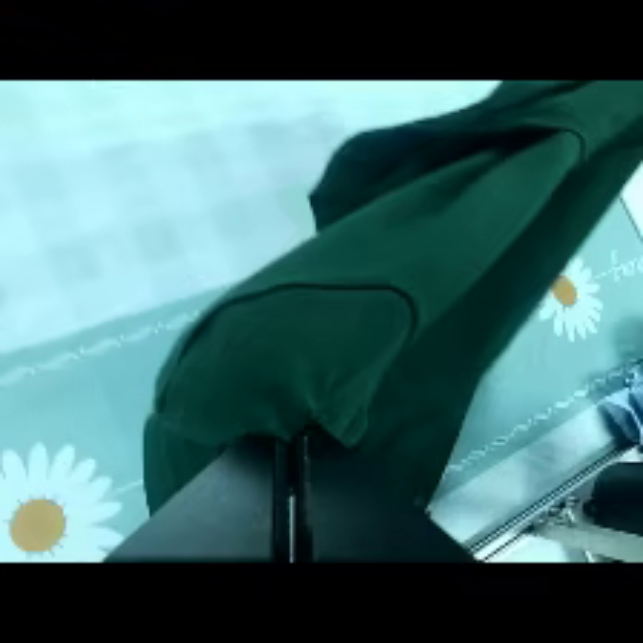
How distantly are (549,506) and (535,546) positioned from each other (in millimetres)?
47

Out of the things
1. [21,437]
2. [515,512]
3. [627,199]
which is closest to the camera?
[21,437]

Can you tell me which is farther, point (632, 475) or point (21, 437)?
point (632, 475)

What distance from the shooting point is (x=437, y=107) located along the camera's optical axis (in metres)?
0.824

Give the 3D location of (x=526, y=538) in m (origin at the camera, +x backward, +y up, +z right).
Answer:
(-0.684, -0.204, 0.225)

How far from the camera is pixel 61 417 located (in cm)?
52.9

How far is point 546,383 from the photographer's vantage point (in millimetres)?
768

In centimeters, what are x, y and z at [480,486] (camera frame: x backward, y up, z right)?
(-68.2, -15.2, 17.9)

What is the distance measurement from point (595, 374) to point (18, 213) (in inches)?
25.36

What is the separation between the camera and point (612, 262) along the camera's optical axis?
89.6 centimetres

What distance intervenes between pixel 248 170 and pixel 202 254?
10.8 cm

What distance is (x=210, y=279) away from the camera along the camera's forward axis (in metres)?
0.624

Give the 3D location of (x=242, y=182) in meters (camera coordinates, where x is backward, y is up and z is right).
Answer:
(-0.672, 0.147, -0.056)

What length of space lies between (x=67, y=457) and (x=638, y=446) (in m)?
0.627

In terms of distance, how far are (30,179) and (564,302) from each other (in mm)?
606

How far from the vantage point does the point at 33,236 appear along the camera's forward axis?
0.566m

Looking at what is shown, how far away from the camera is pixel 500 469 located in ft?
2.292

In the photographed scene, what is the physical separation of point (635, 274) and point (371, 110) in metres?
0.423

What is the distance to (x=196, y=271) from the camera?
0.620 metres

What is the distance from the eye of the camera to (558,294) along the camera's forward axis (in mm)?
829

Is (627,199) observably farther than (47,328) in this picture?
Yes

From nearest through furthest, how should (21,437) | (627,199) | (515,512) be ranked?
1. (21,437)
2. (515,512)
3. (627,199)
